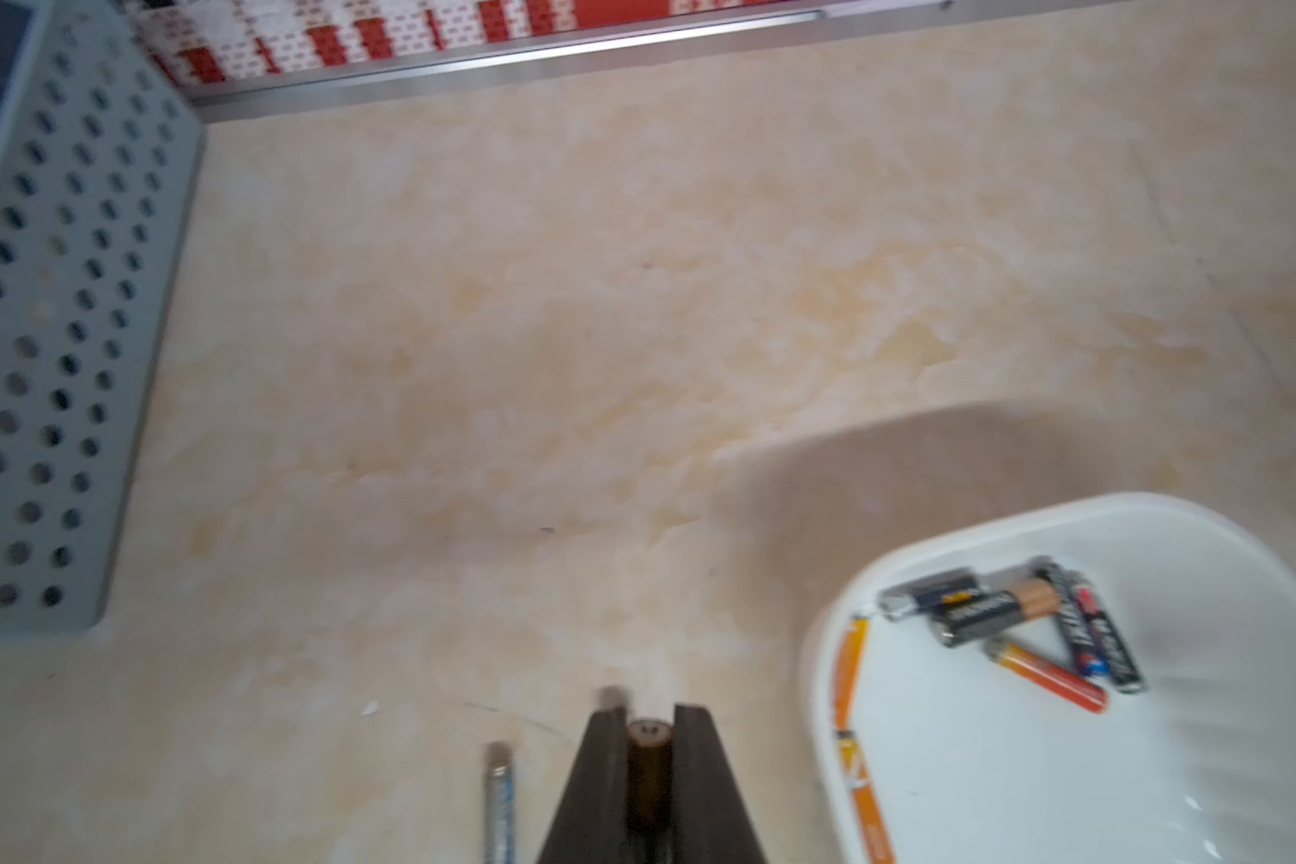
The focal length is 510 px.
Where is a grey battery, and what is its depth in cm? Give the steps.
Position in the image: (943, 590)
Edge pixels: (881, 611), (977, 579)
Span in pixels = √((977 − 881)² + (611 − 579)²) = 101 px
True span ≈ 4.3 cm
Distance from the camera = focal length × true span ÷ span in pixels = 510 × 4.3 ÷ 101 = 21.7 cm
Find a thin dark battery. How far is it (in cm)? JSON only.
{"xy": [1124, 672], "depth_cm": 20.5}
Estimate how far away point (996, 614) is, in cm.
20.7
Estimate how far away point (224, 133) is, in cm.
29.9
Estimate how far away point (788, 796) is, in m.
0.202
